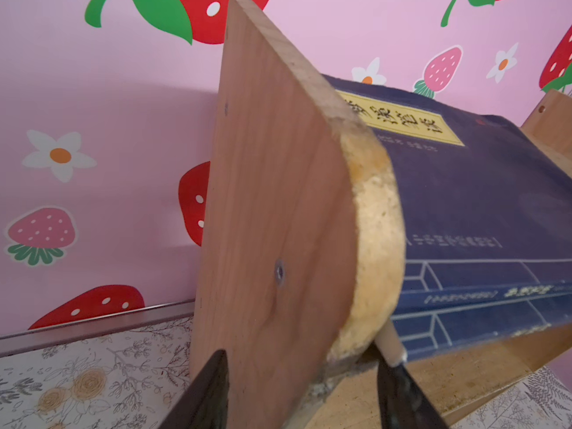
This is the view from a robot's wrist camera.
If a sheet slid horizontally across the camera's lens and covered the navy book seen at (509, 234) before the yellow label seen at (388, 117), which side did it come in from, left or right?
right

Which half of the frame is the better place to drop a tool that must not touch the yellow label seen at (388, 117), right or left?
left

